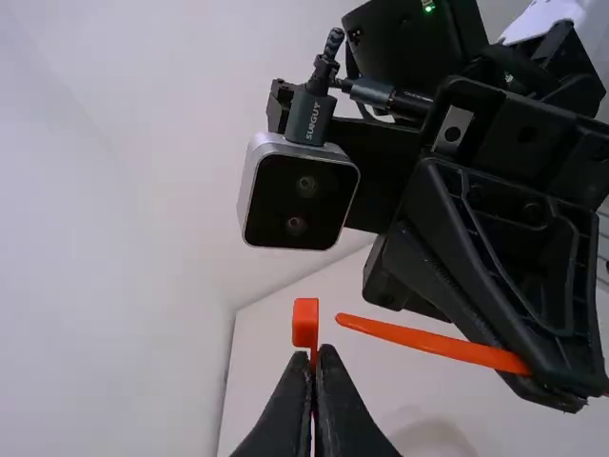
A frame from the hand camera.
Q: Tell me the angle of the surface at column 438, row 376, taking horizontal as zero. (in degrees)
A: 0°.
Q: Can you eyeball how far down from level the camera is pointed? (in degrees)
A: 21°.
